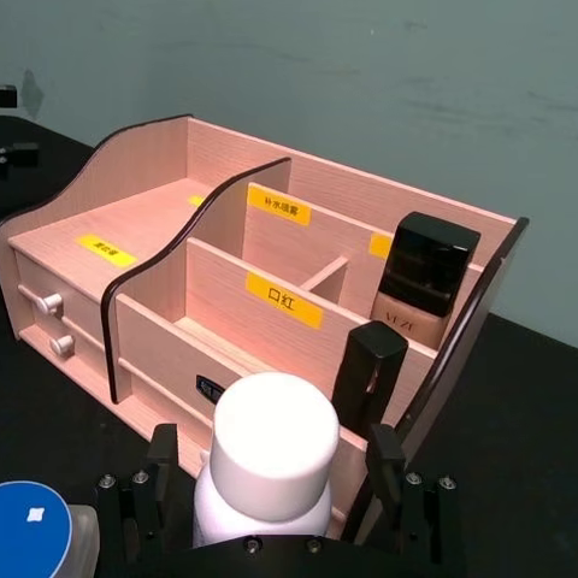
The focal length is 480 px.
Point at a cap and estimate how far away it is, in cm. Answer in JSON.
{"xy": [431, 252], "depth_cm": 23.0}
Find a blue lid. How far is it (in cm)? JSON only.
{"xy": [11, 530], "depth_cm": 18.5}
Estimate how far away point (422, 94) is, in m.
0.412
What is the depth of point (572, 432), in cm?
32.5
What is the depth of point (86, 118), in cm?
71.7
